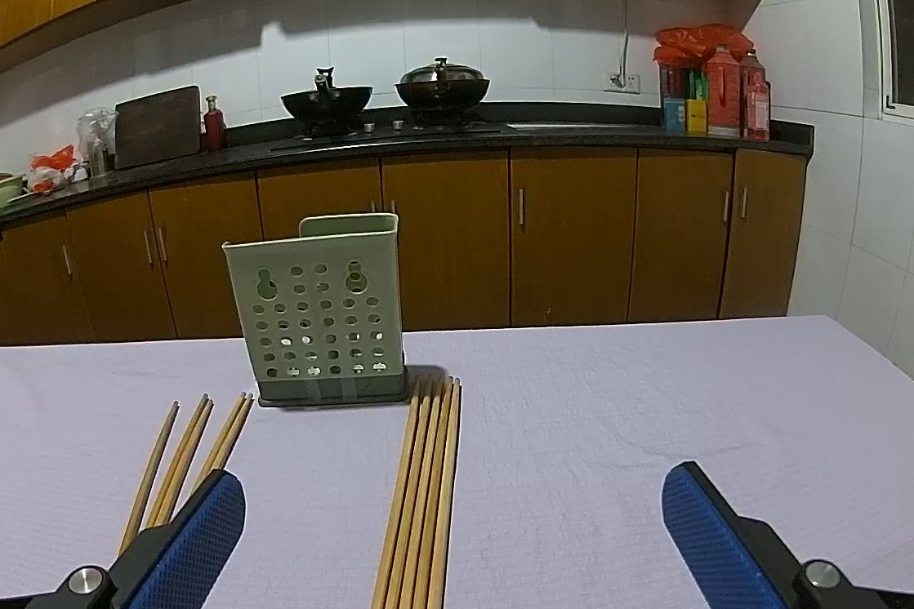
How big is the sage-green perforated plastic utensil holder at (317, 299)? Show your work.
Physical size ≈ 15.6 cm
Edge pixels: (309, 217), (320, 403)
Apparent size = sqrt((320 - 309)^2 + (403 - 217)^2) = 186 px
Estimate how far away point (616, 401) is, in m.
0.403
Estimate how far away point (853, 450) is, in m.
0.303
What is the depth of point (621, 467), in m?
0.327
